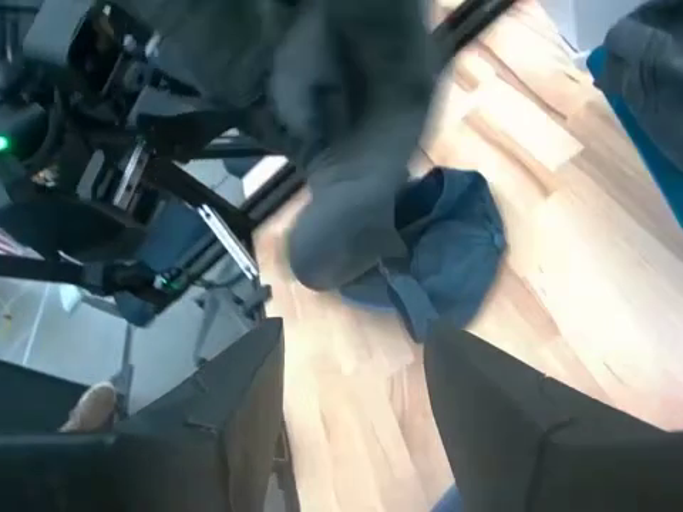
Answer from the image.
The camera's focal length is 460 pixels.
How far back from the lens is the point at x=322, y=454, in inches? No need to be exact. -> About 21 in from the camera.
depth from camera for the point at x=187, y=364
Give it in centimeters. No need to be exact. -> Approximately 239 cm.
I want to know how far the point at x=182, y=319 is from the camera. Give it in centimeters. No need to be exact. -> 263 cm, roughly.
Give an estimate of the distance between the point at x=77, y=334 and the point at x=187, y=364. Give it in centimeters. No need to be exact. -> Straight line: 175 cm.
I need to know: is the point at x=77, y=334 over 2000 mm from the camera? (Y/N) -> Y
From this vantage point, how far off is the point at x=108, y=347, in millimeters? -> Depth: 3088 mm.
